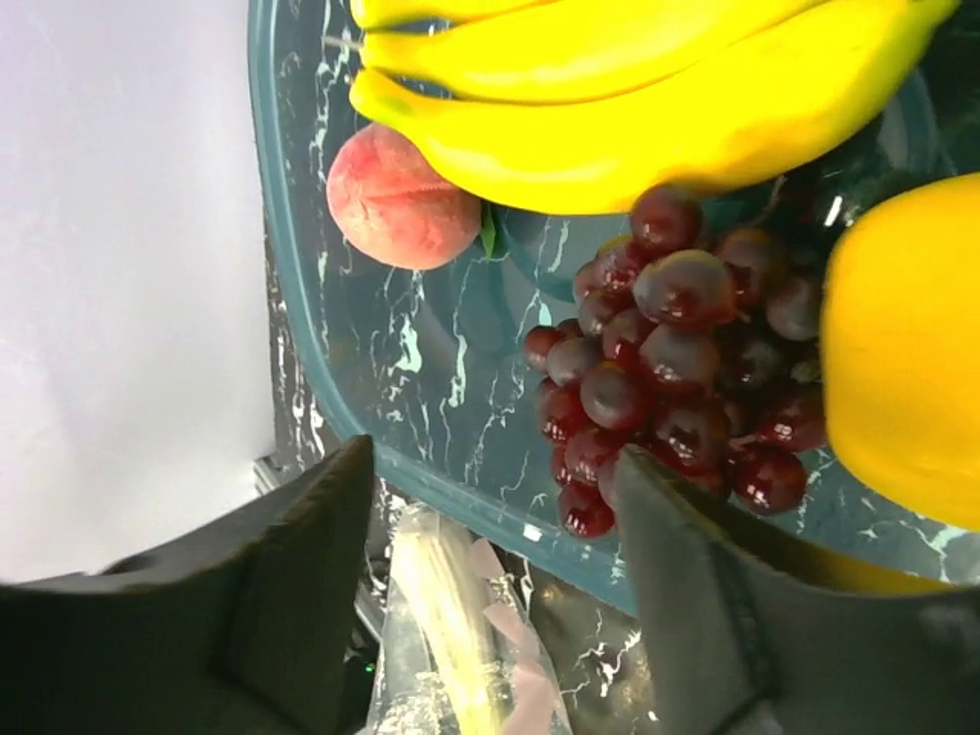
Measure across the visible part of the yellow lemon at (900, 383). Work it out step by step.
True size ≈ 6.4 cm
Opposite edges: (900, 195), (900, 504)
Apparent size = 504 − 195 = 309 px
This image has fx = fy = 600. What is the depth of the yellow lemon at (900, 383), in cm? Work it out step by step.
Distance = focal length × true size ÷ apparent size = 600 × 6.4 ÷ 309 = 12.4 cm
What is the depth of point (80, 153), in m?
0.47
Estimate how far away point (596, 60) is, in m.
0.17
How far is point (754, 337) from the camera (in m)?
0.16
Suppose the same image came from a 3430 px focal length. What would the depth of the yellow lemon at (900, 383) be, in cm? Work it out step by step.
Distance = focal length × true size ÷ apparent size = 3430 × 6.4 ÷ 309 = 71.0 cm
